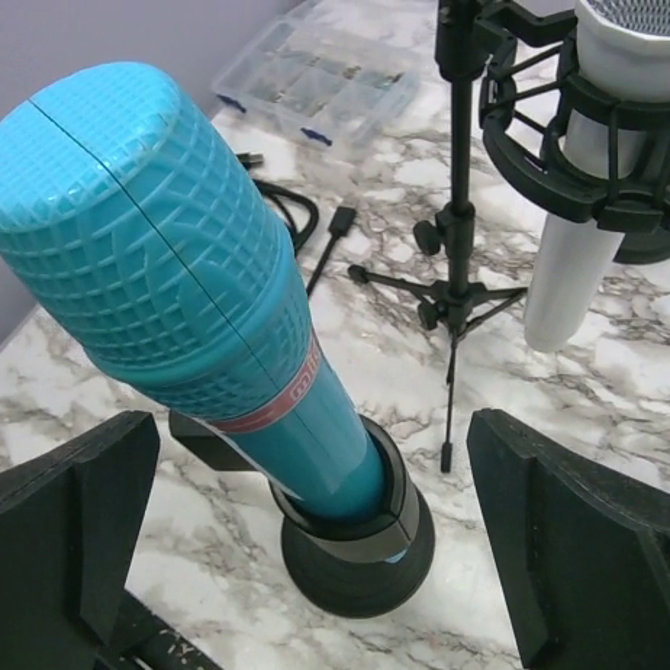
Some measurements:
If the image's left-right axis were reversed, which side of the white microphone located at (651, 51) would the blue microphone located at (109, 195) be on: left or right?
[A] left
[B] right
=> B
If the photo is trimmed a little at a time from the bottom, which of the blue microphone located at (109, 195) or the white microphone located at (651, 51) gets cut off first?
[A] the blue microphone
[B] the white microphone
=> A
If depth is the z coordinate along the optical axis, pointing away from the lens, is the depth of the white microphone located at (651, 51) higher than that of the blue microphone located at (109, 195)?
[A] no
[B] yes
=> B
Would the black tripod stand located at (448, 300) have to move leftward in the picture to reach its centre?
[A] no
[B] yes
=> B
